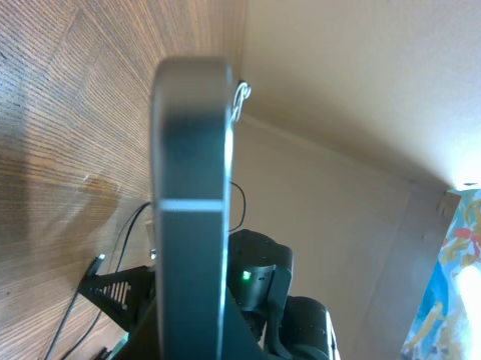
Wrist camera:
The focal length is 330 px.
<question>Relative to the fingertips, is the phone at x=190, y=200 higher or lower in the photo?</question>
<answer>higher</answer>
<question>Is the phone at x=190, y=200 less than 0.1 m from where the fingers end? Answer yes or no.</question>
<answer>yes</answer>
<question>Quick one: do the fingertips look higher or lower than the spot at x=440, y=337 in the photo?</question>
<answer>higher</answer>
